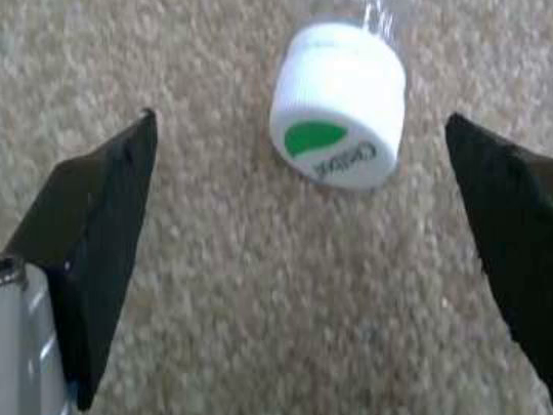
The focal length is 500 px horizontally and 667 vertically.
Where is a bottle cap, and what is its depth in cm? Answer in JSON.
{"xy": [337, 112], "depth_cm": 10.9}
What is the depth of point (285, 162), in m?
0.138
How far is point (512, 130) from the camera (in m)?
0.153
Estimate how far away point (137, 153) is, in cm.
11.4
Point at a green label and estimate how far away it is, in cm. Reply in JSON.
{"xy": [309, 134], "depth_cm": 11.7}
